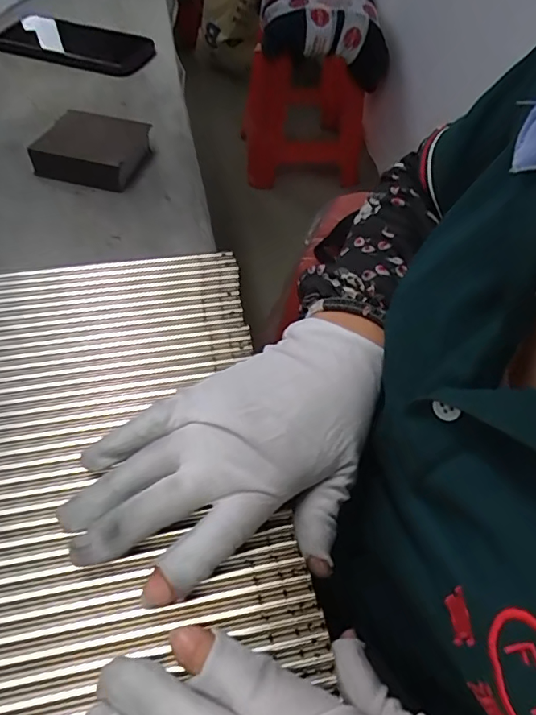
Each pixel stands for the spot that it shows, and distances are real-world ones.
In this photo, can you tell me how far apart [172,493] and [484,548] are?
12.9cm

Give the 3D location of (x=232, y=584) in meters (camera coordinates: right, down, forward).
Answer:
(-0.016, 0.103, 0.221)

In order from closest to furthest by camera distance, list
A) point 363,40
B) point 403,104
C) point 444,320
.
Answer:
point 444,320, point 363,40, point 403,104

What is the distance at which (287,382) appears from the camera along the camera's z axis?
24.8 cm

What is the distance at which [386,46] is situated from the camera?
1.36 meters

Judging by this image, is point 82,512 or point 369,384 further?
point 369,384

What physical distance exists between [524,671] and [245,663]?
0.10 metres

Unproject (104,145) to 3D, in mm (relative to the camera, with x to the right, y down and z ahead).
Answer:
(-137, -177, 408)

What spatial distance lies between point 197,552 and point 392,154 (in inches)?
64.61

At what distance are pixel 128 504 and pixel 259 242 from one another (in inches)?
59.11

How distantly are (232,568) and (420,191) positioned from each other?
0.26 m

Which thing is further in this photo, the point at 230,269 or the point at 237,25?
the point at 237,25

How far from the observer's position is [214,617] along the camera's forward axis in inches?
8.37

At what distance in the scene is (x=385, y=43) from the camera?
4.473ft

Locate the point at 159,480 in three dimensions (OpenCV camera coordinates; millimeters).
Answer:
(-51, 58, 230)

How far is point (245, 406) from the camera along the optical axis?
241 millimetres

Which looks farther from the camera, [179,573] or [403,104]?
[403,104]

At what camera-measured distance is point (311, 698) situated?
181 millimetres

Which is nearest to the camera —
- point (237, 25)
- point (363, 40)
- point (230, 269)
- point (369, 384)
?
point (369, 384)

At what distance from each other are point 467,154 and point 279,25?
130.8 cm

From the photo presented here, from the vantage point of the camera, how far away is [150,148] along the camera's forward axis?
43.4 centimetres

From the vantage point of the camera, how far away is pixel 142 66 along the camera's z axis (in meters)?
0.53

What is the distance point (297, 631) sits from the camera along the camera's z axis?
0.693ft
